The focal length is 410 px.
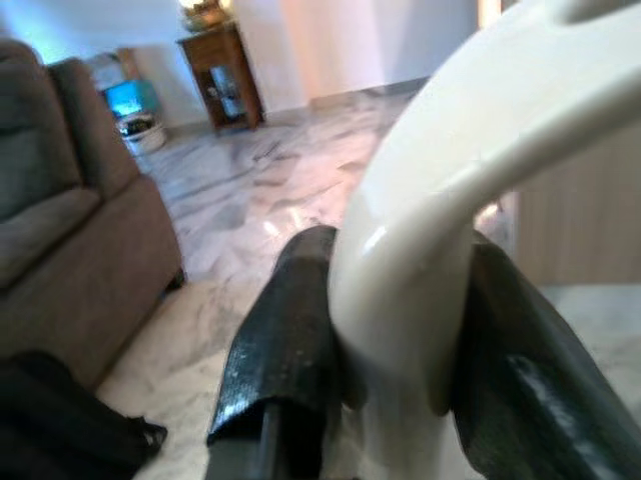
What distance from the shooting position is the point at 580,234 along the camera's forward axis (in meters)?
0.99

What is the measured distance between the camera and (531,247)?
1055mm

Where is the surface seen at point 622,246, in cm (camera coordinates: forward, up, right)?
(98.3, -3.1, 73.1)

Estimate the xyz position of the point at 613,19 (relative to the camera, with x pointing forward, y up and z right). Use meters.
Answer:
(0.071, 0.037, 0.051)

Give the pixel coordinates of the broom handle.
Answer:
(441, 220)

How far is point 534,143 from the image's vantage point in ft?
0.23

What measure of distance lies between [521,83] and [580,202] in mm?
1041

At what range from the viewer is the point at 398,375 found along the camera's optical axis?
0.214 feet

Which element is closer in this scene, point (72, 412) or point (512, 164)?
point (512, 164)

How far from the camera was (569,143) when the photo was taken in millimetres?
71

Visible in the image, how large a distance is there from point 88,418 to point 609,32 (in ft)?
3.73

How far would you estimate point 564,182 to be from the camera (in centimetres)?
93.0

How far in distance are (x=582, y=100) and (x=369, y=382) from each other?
5.8 cm

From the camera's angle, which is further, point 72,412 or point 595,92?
point 72,412

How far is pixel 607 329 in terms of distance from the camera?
96.1 centimetres

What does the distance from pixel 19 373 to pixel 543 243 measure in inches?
49.81

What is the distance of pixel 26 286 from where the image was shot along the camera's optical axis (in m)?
0.93
